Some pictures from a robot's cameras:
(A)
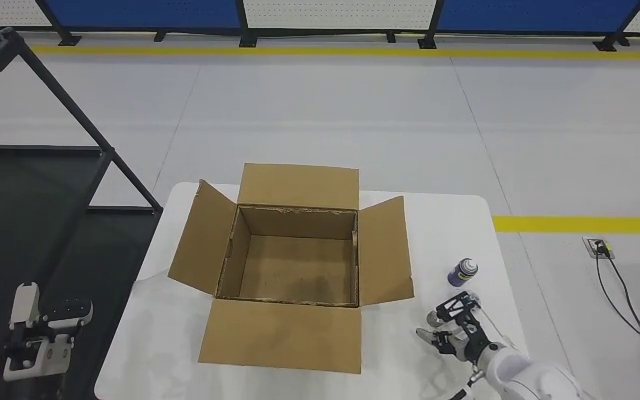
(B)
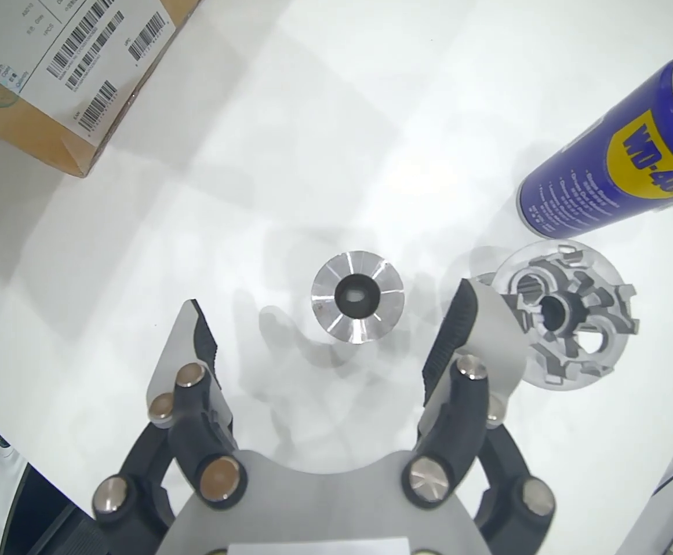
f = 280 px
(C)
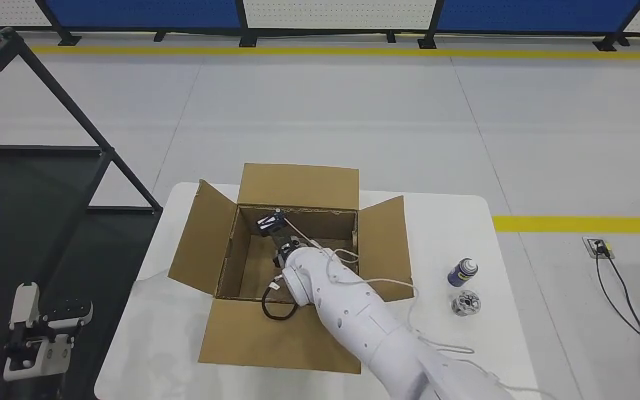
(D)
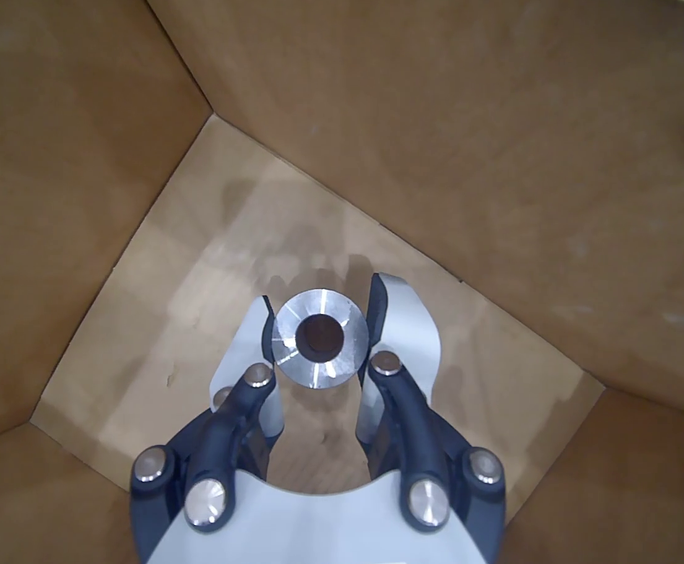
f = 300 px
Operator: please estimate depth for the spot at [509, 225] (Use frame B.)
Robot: 16.3 cm.
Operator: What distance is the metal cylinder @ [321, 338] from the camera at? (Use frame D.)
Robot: 10.8 cm.
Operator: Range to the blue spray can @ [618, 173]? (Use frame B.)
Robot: 9.8 cm.
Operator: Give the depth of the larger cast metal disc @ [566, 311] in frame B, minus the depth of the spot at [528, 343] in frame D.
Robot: -7.2 cm.
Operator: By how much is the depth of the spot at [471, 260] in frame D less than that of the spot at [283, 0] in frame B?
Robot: 4.0 cm.
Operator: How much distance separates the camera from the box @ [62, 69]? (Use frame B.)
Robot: 13.2 cm.
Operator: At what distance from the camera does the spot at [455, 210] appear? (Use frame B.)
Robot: 16.6 cm.
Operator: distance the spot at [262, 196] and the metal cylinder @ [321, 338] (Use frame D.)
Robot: 10.1 cm.
